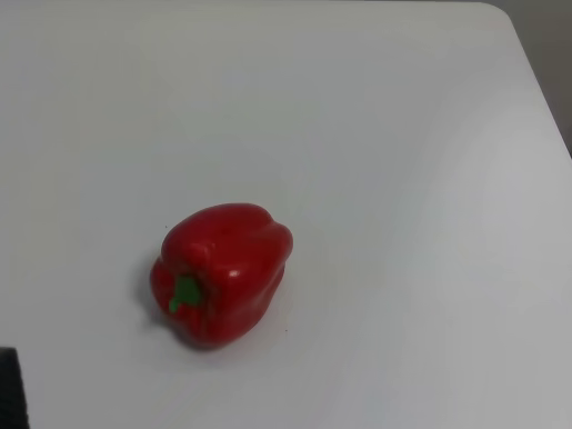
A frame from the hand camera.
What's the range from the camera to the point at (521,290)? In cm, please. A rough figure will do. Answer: I'd estimate 46 cm.
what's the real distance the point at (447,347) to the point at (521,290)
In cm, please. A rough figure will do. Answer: Approximately 7 cm.
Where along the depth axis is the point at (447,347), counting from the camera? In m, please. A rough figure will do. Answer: 0.43 m from the camera.
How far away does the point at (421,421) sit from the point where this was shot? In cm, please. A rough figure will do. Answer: Approximately 39 cm.
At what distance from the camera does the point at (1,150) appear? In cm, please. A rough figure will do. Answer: Estimated at 51 cm.
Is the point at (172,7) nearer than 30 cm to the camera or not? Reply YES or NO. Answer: NO.
